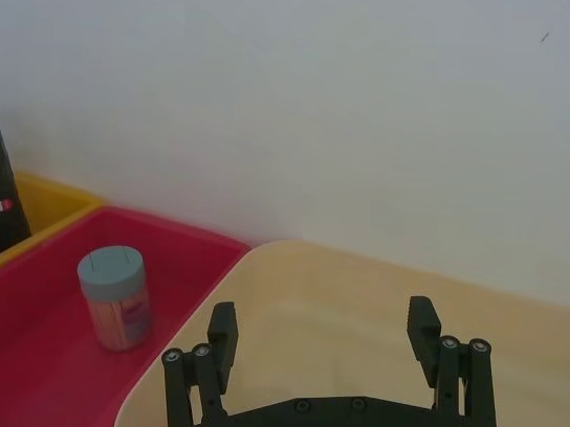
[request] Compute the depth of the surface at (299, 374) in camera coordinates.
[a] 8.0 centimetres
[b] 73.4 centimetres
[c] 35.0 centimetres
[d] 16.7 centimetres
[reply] [c] 35.0 centimetres
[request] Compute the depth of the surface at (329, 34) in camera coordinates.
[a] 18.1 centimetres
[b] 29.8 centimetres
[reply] [b] 29.8 centimetres
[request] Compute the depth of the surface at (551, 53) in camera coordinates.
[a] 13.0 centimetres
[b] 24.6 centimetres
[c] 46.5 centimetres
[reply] [b] 24.6 centimetres
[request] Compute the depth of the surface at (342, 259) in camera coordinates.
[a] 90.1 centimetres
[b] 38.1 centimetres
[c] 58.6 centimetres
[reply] [b] 38.1 centimetres
